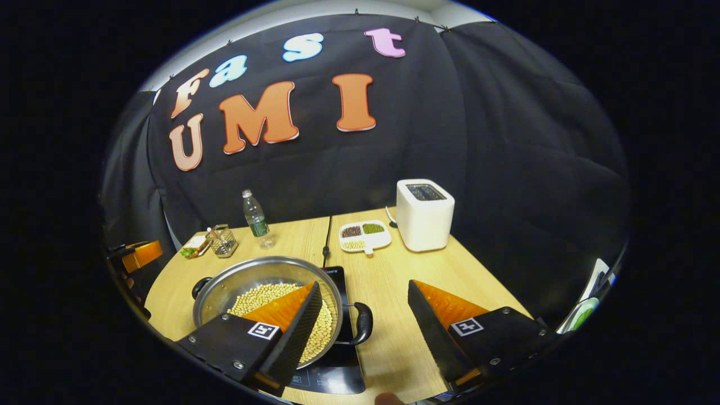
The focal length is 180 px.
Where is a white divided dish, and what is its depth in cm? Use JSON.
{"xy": [358, 241], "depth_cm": 54.4}
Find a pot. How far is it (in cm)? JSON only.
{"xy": [273, 269], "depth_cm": 30.3}
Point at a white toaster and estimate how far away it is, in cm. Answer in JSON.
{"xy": [423, 201], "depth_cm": 41.3}
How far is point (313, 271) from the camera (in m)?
0.279
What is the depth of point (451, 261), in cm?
40.8
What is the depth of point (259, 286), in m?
0.291
